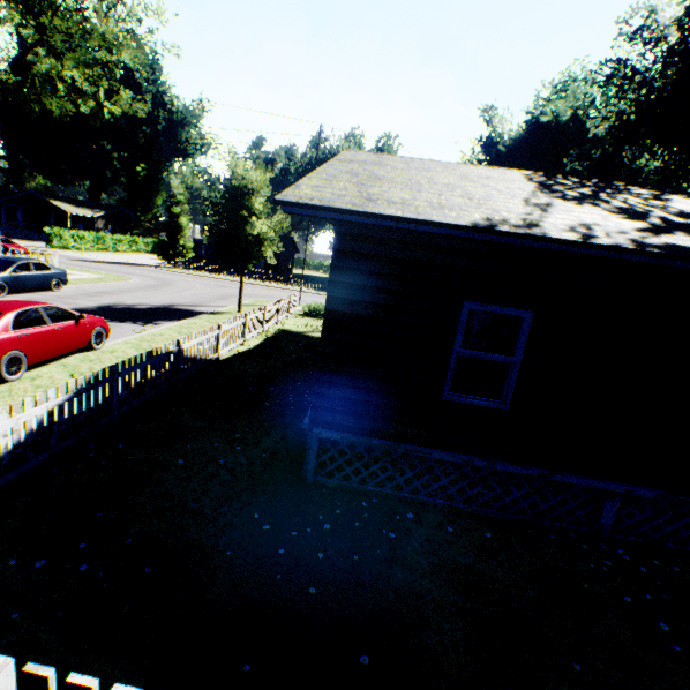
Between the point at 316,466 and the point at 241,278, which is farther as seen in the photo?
the point at 241,278

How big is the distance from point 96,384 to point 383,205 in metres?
5.89

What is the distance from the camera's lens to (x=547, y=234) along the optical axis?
4.16 m

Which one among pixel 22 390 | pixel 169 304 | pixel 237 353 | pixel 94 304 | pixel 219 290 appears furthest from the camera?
pixel 219 290

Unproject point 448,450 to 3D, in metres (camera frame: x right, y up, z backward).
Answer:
(1.69, -1.75, -6.18)

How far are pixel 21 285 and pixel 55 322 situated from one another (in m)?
11.0

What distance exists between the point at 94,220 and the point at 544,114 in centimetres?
7336

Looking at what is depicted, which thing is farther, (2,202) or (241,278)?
(2,202)

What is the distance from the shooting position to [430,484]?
644 cm

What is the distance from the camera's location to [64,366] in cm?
954

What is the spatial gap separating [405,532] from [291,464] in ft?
7.91

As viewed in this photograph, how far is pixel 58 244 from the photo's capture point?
41630mm

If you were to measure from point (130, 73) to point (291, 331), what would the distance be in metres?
63.4

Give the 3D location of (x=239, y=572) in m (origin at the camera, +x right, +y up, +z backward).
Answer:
(-1.31, -2.81, -4.55)

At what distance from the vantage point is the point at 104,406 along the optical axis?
694 cm

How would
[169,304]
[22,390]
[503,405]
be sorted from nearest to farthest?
1. [503,405]
2. [22,390]
3. [169,304]

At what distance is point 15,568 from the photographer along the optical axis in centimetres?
412

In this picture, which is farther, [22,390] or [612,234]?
[22,390]

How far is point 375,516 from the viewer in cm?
596

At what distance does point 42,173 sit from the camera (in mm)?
52784

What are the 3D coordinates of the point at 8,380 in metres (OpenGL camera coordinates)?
(-7.56, -0.79, -8.09)

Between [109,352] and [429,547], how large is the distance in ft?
34.5

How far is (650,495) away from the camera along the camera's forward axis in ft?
19.5
